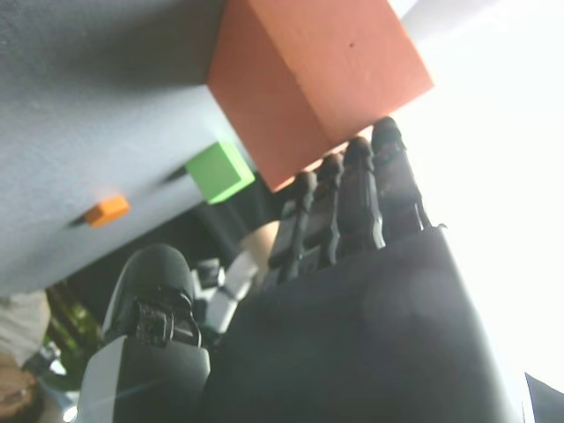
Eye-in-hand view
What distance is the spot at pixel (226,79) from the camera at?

215 mm

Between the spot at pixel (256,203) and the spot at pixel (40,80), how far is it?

829 mm

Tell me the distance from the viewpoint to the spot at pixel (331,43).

168 mm

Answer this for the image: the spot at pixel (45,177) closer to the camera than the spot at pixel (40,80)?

no

